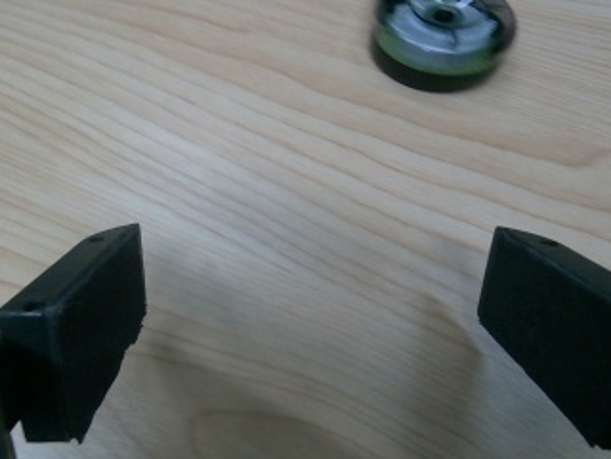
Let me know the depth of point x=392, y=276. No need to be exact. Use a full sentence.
The distance between the lens and point x=392, y=276 is 116 mm.
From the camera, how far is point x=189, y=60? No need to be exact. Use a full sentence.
The image puts point x=189, y=60 at a depth of 154 mm.
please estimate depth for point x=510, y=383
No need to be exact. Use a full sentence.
Point x=510, y=383 sits 105 mm from the camera.
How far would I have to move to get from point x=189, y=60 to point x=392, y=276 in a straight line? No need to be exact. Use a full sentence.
A string stretched from point x=189, y=60 to point x=392, y=276 would measure 109 mm.
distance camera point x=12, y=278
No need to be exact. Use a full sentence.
The image puts point x=12, y=278 at a depth of 108 mm.
